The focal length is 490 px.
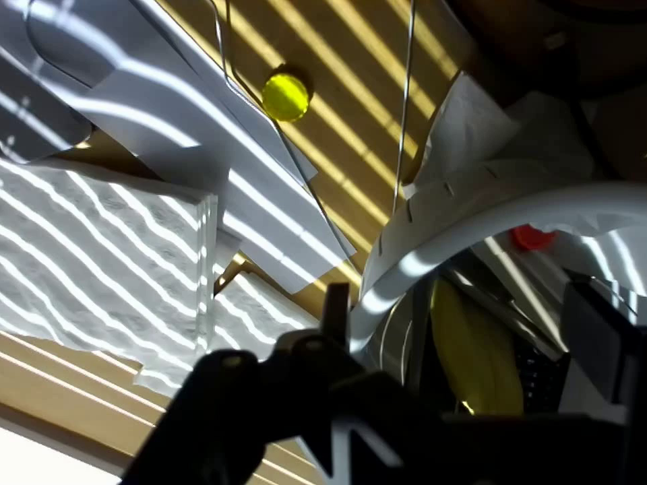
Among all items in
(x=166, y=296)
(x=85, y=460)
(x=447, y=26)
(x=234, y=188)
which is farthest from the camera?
(x=85, y=460)

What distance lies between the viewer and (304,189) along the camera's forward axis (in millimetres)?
385

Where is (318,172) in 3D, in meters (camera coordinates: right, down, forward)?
(-0.003, -0.053, 0.380)

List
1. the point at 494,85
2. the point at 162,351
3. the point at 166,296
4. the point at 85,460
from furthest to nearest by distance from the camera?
the point at 85,460 → the point at 162,351 → the point at 166,296 → the point at 494,85

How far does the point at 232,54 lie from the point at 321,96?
64 millimetres

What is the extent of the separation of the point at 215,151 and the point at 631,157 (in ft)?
1.055

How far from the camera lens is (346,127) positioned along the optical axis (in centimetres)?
36.0

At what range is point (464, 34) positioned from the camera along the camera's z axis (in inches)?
12.79

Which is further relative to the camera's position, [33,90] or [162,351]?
[162,351]

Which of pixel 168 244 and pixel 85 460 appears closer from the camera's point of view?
pixel 168 244

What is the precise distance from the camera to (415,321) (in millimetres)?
308

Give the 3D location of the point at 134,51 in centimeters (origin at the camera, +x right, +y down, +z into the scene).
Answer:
(-11.8, -12.1, 32.5)

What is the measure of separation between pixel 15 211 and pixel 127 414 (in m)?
0.243

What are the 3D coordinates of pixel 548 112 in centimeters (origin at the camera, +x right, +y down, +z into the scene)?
(16.3, -9.4, 34.6)

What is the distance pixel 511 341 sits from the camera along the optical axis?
32.5 cm

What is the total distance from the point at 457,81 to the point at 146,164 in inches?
8.85

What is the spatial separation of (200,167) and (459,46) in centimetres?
20.1

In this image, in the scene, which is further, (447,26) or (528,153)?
(528,153)

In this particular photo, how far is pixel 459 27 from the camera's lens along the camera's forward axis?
0.323m

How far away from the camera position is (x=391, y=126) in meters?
0.360

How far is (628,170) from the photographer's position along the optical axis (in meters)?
0.379

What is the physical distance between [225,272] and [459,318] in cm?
20.6

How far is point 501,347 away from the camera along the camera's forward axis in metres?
0.318
